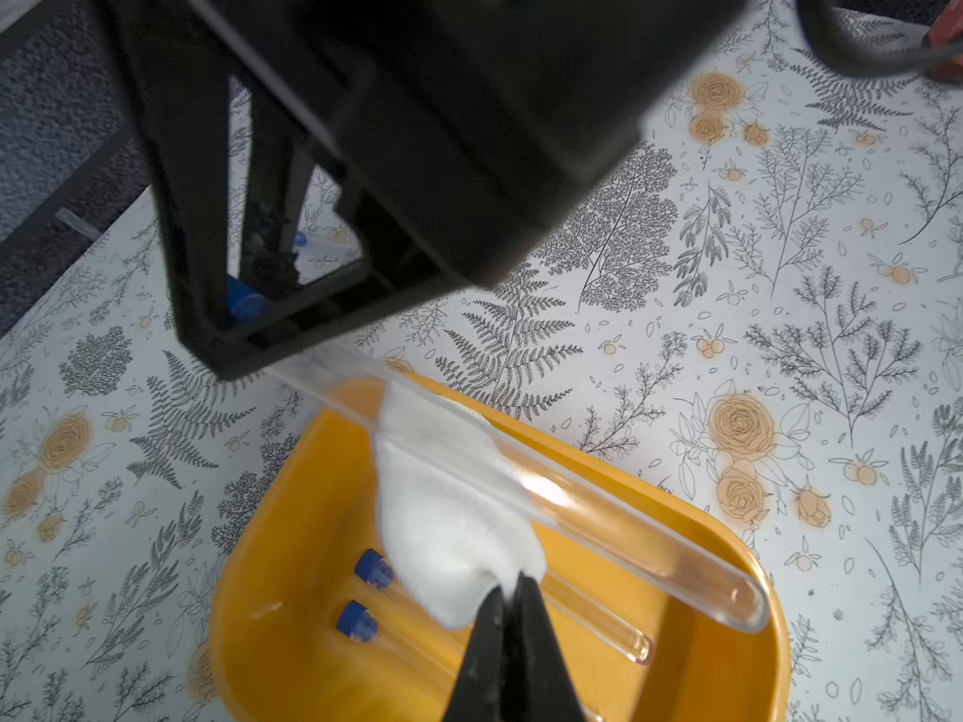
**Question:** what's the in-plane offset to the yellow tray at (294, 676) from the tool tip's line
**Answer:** 10.7cm to the left; 13.8cm down.

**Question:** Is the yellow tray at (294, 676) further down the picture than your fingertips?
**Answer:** Yes.

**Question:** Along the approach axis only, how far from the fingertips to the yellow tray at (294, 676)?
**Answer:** 5.6cm.

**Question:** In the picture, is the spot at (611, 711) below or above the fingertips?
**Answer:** Below.

